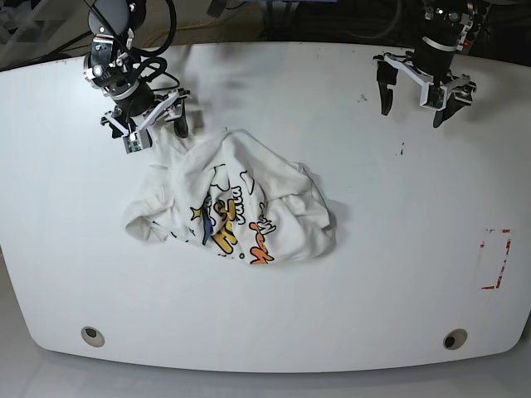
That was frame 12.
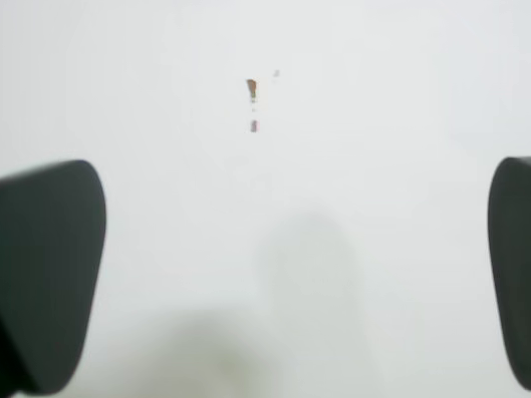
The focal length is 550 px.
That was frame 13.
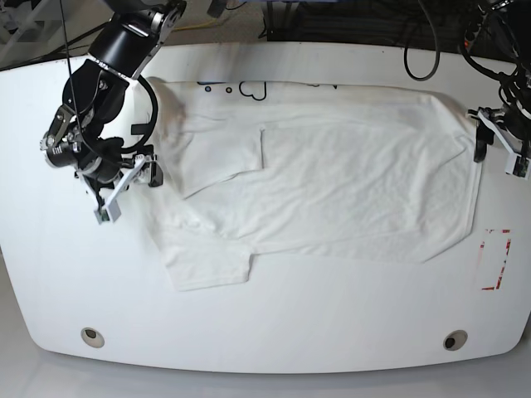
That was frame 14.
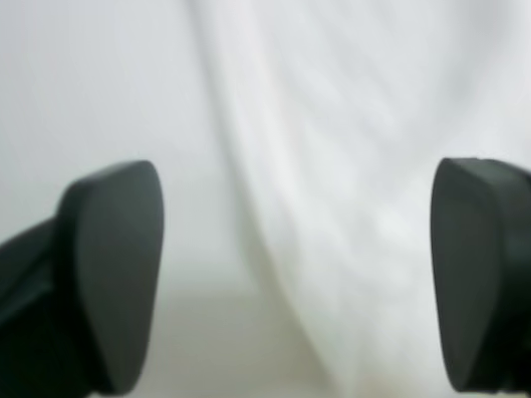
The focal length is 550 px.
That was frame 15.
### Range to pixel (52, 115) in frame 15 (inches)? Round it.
About 12 inches.

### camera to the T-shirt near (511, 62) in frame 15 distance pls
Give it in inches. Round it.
About 9 inches.

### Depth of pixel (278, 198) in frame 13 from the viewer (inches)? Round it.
About 9 inches.

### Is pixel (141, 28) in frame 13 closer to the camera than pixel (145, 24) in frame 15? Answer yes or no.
Yes.

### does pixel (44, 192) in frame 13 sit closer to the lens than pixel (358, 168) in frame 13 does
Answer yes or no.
Yes.

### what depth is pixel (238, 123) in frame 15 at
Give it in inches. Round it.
About 10 inches.

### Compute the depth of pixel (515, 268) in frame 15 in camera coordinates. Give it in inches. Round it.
About 3 inches.

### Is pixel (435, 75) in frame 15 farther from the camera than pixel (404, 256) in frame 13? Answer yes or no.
Yes.

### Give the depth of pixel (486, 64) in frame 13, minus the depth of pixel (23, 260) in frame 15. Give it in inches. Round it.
5 inches.

